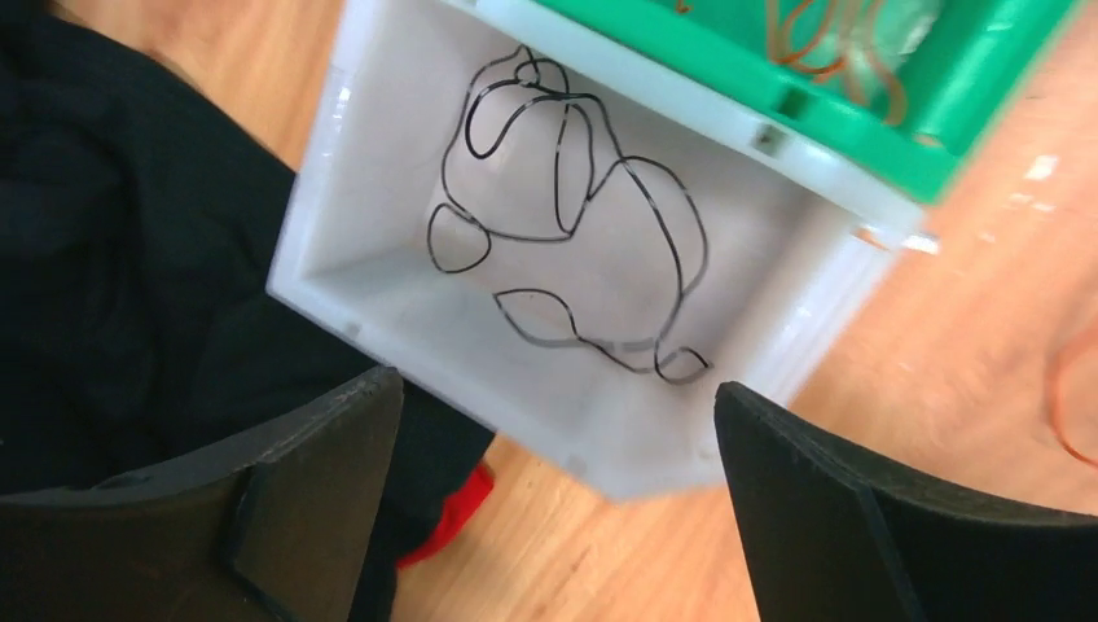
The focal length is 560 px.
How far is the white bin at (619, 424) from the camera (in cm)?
18.3
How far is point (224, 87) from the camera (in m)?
0.27
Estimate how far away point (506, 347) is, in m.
0.21
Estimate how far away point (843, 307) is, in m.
0.18
